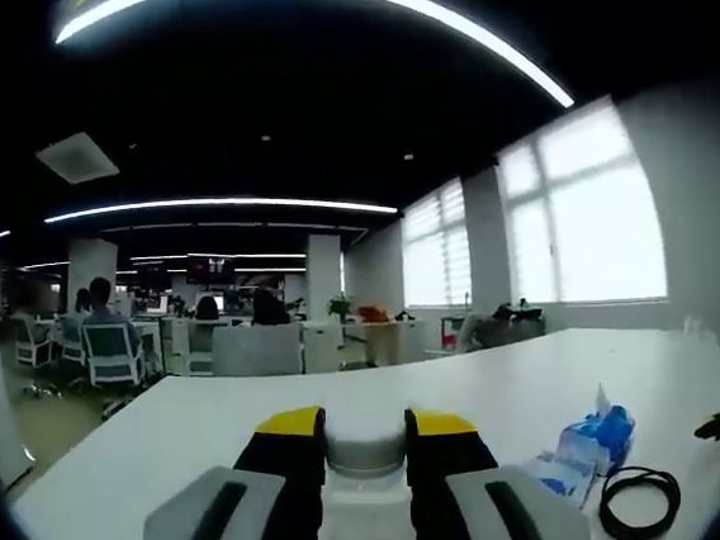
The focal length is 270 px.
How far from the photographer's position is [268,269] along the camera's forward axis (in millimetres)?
4954

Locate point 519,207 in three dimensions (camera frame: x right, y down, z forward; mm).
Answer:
(1790, -736, 2605)

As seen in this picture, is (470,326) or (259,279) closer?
(470,326)

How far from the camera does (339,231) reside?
16.887 ft

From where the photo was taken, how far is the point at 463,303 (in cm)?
341.2

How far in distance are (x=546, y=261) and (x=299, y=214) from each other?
411.9cm

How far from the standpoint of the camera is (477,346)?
7.774 ft

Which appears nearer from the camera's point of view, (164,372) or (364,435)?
(364,435)

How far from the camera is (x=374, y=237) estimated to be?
5.313 meters

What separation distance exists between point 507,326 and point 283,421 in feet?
8.214

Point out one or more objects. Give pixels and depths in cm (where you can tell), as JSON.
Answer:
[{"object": "clear plastic bottle", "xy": [365, 455]}, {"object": "cable", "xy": [639, 503]}, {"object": "tissue pack", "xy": [593, 443]}, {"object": "white table", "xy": [529, 375], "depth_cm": 65.7}]

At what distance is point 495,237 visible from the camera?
2920 millimetres

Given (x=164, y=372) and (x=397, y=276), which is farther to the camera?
(x=397, y=276)

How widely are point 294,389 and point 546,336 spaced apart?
135.7cm

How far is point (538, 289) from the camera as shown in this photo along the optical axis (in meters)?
2.323

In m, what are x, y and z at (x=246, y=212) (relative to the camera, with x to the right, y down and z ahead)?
(-2.133, -1.097, 4.665)

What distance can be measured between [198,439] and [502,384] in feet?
2.492

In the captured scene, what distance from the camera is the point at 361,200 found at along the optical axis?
484.4 centimetres
